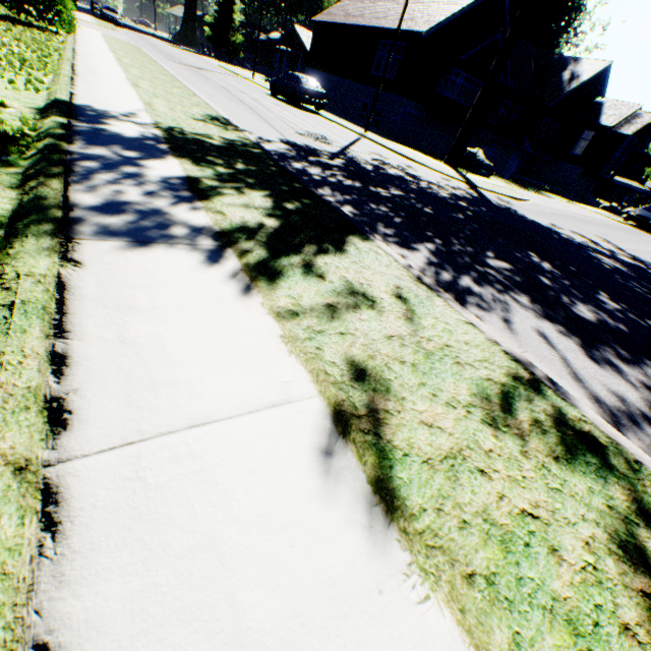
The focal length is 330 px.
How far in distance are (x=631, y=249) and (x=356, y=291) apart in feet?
48.7

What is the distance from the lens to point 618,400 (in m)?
3.01

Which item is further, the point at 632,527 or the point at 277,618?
the point at 632,527

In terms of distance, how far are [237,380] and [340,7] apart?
134 feet

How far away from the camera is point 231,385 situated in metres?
1.71

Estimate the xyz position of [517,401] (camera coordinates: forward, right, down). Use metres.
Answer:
(2.33, 1.37, 0.54)

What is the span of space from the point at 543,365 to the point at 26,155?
568 cm

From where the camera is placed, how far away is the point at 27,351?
151 cm

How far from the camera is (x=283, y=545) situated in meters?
1.20

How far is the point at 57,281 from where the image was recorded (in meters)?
1.95

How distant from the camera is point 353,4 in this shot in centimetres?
2900

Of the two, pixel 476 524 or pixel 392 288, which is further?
pixel 392 288

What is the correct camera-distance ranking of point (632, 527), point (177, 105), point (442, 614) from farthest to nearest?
point (177, 105), point (632, 527), point (442, 614)

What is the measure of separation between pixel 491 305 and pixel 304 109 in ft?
73.2

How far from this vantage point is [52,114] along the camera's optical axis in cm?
448

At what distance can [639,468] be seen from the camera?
213 cm

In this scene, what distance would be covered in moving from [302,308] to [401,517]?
4.96ft

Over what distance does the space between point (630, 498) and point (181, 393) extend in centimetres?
258

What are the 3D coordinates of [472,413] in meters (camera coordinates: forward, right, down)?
(2.08, 0.94, 0.56)

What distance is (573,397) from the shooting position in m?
2.59

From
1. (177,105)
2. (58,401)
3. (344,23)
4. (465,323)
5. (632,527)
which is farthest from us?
(344,23)

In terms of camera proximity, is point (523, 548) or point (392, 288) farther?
point (392, 288)

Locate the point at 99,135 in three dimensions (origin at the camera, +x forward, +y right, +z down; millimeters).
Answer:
(4332, -3012, -2525)
